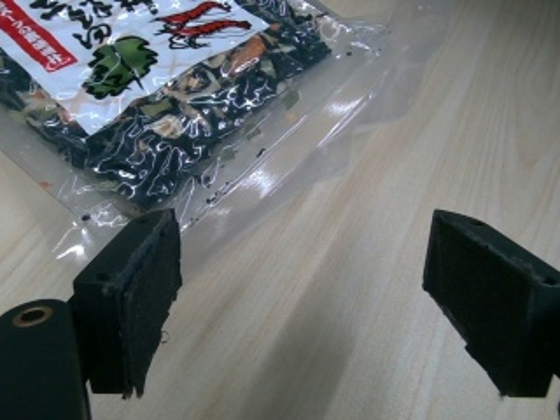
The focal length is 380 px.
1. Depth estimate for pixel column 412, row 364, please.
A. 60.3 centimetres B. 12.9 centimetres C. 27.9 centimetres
B. 12.9 centimetres
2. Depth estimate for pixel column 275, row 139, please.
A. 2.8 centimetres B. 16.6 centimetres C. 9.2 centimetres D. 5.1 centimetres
B. 16.6 centimetres
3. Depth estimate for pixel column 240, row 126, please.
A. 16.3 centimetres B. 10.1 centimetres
A. 16.3 centimetres
